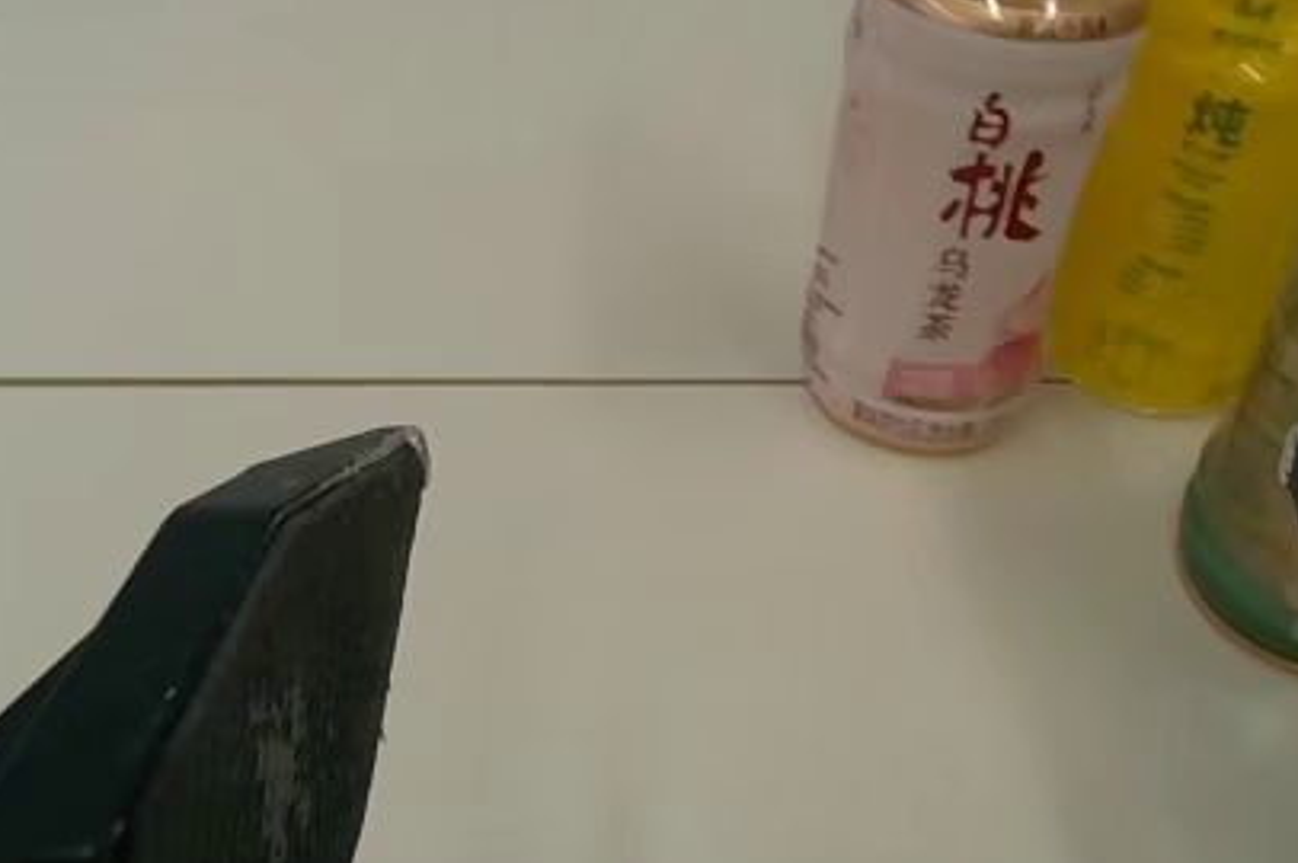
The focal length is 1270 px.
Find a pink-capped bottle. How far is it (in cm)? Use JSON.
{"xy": [970, 135], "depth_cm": 25.7}
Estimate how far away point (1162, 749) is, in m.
0.253
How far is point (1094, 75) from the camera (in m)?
0.253
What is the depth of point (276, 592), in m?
0.071
